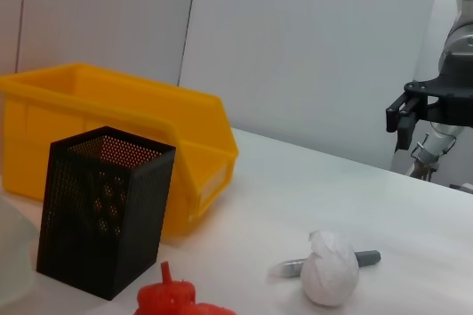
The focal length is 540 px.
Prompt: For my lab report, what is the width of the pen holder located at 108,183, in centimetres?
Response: 9.8 cm

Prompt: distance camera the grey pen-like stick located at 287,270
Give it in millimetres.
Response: 503 mm

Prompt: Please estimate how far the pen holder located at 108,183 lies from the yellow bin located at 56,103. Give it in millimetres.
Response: 148 mm

